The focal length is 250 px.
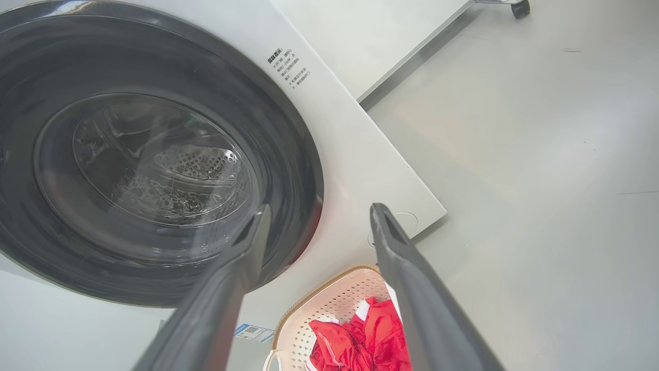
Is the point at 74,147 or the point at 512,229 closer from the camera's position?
the point at 74,147

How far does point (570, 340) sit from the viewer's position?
345mm

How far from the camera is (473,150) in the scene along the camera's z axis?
2.057 feet

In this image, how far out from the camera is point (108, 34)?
9.62 inches

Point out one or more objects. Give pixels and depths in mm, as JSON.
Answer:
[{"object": "basket", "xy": [340, 299], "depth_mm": 520}]

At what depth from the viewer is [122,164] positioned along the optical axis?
380mm

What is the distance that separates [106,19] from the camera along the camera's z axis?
0.24m

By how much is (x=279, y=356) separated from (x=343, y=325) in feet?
0.46

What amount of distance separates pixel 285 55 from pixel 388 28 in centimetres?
70.5

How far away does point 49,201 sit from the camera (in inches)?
13.91

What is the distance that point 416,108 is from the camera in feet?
2.83

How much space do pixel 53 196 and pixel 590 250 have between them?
812 mm

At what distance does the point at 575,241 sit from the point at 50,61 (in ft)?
2.41

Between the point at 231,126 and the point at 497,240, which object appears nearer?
the point at 231,126

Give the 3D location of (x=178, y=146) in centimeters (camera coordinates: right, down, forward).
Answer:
(-23.0, -9.2, 38.4)

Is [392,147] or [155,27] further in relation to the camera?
[392,147]

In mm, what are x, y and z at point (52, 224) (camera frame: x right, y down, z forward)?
(-419, 25, 369)

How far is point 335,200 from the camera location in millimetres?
454
